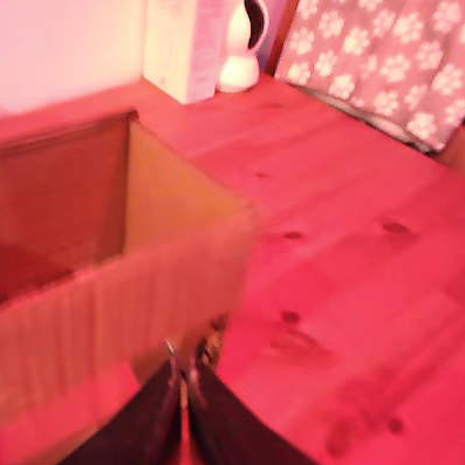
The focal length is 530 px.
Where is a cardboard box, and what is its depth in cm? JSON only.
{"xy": [45, 258], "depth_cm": 32.8}
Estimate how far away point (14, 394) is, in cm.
21.6
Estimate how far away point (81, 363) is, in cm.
23.3
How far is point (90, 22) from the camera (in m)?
0.627
